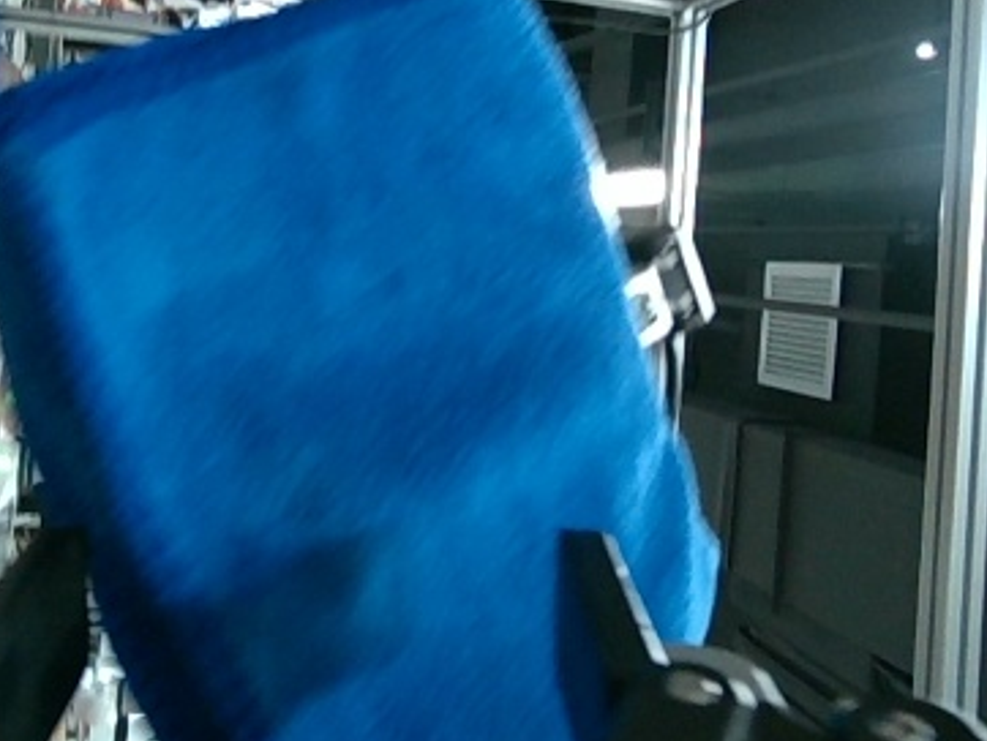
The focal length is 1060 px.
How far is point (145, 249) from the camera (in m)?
0.154
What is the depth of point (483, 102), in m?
0.187
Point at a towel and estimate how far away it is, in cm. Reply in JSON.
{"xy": [325, 393], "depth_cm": 16.1}
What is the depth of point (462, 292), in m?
0.174
